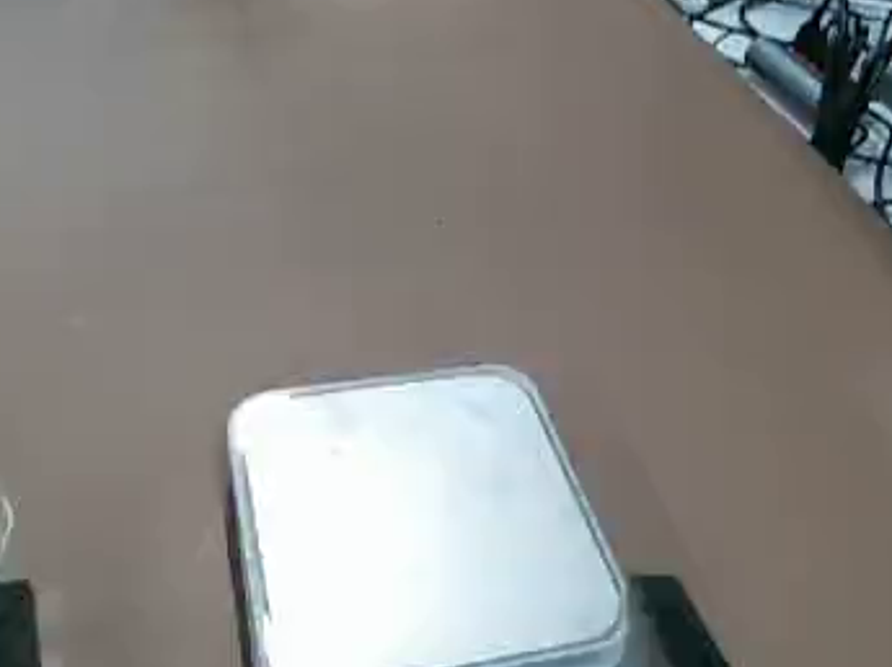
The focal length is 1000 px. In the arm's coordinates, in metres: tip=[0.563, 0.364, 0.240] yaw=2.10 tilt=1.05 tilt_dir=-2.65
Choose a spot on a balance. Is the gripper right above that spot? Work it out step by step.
Balance: at (430, 580)
Spot straight below the gripper: below the picture
Error right in the picture ≈ 0.034 m
Error up in the picture ≈ 0.135 m
Picture right, in the arm's axes = (cos(yaw), sin(yaw)) = (cos(2.10), sin(2.10)) = (-0.505, 0.863)
Picture up, in the arm's axes = (-sin(yaw), cos(yaw)) = (-0.863, -0.505)
Move = error right · picture right + error up · picture up = 0.034 · (-0.505, 0.863) + 0.135 · (-0.863, -0.505) = (-0.134, -0.039) m
Target = tip + move = (0.563, 0.364) + (-0.134, -0.039) = (0.429, 0.325) m
Length of the move = √((-0.134)² + (-0.039)²) = 0.140 m
Lined up (within 0.02 m)? 0.140 ≥ 0.02, so no
